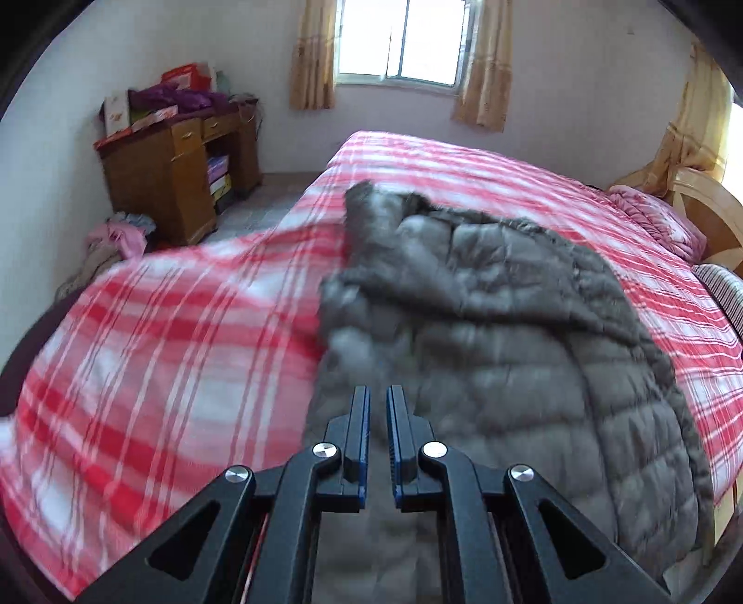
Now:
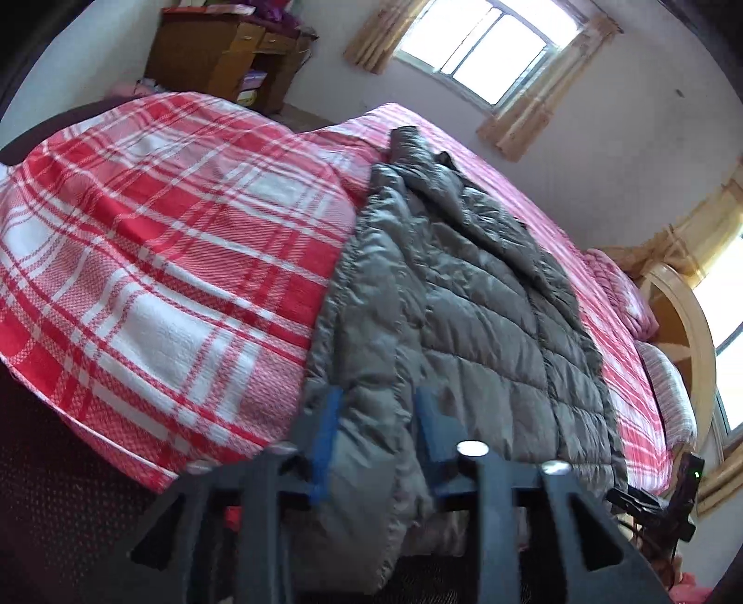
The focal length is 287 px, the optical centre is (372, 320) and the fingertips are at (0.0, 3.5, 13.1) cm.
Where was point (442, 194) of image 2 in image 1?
[417, 287]
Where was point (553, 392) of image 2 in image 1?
[611, 475]
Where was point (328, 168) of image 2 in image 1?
[270, 322]
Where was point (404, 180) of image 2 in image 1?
[365, 292]
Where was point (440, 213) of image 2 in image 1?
[425, 311]
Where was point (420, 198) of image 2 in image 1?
[393, 305]
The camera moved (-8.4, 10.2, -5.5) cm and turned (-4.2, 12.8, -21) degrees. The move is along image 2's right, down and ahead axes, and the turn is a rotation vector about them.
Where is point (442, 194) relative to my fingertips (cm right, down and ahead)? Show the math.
Match in image 1: (417, 287)
Lens distortion: too large to triangulate
Depth: about 30.7 cm
Right of the camera: about 8.2 cm
Down from the camera: about -14.8 cm
From the fingertips = (right, down, depth) - fingertips = (8.2, -14.8, 30.7) - (0.0, 3.5, 13.1) = (8.2, -18.3, 17.6) cm
Between the fingers? no
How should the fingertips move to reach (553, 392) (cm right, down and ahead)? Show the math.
Match in image 1: (611, 475)
Lens distortion: too large to triangulate
Depth: about 24.7 cm
Right of the camera: about 18.7 cm
Down from the camera: about 7.5 cm
From the fingertips = (right, down, depth) - fingertips = (18.7, 7.5, 24.7) - (0.0, 3.5, 13.1) = (18.7, 4.0, 11.6) cm
Between the fingers? no
